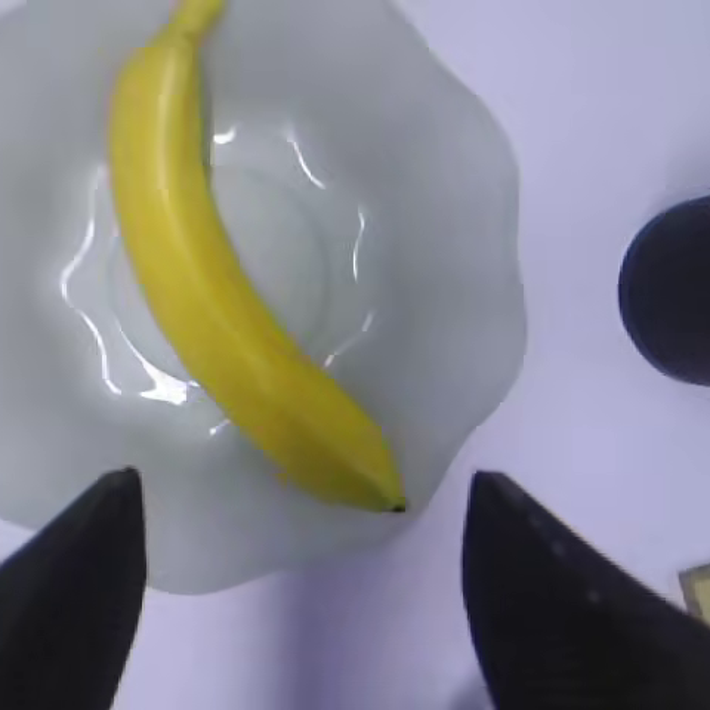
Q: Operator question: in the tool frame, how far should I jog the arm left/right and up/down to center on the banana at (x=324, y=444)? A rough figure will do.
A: Right 1 centimetre, then down 5 centimetres
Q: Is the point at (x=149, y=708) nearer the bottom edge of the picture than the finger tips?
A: Yes
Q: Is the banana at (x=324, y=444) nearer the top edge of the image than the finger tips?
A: Yes
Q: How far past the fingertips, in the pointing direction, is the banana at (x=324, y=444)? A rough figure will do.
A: 12 centimetres
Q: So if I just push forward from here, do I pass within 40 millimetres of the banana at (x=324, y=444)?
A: No
